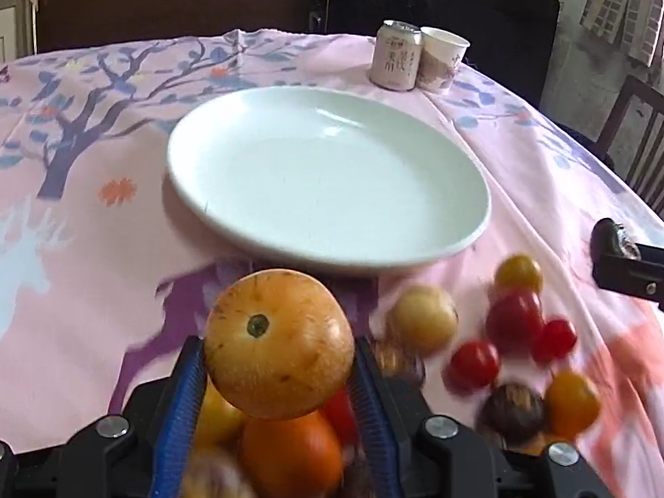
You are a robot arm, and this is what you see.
With y pointing up, when moving the mouse from the paper cup to the fruit seen at column 279, row 338, is the vertical offset positive or negative?
Negative.

Suppose a caption reads 'the fruit seen at column 279, row 338 appears on the right side of the paper cup'. Is the caption correct?
No.

For someone facing the camera, would it be right to tell them the paper cup is on their left compared to the fruit seen at column 279, row 338?
Yes.

At a constant speed, which of the paper cup or the fruit seen at column 279, row 338 would the camera reach sooner if heading straight for it?
The fruit.

In the OpenGL convention, where the camera looks down the negative z axis, which object has the more negative z value, the fruit seen at column 279, row 338 or the paper cup?
The paper cup.

